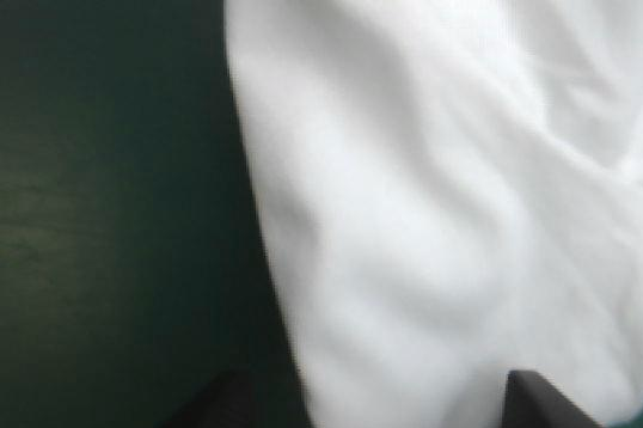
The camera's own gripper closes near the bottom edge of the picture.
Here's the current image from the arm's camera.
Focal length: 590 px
Tell the distance of the fingers tips to the flat T-shirt near [478, 203]. [inches] Round it.
Answer:
The distance separating the flat T-shirt near [478, 203] from the fingertips is 2 inches.
